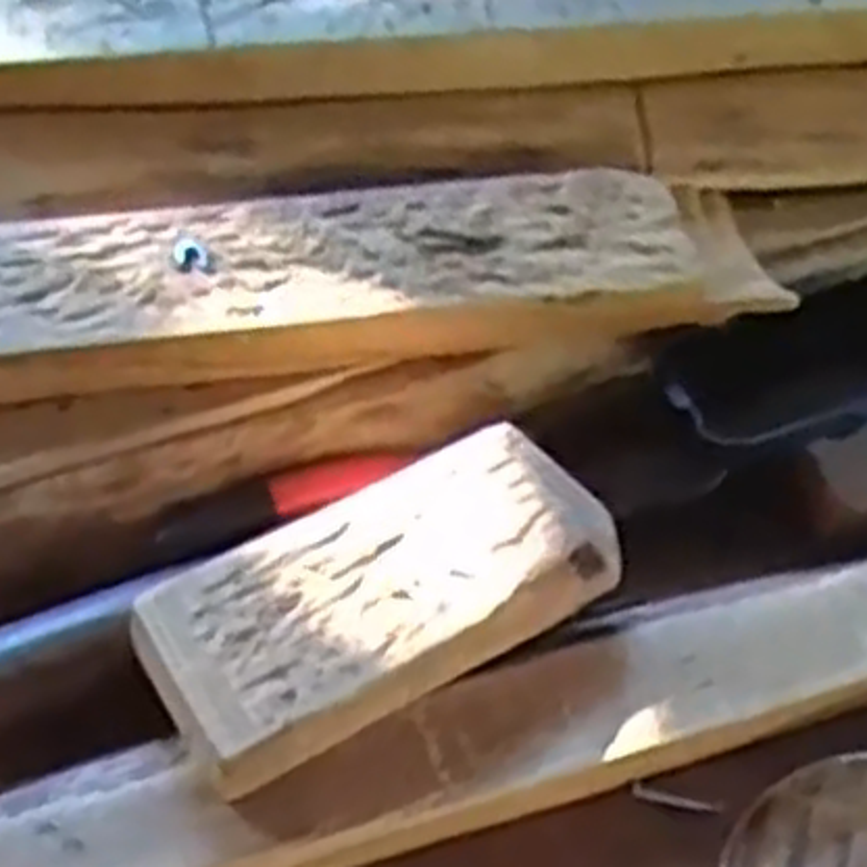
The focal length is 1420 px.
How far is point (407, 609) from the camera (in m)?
0.405
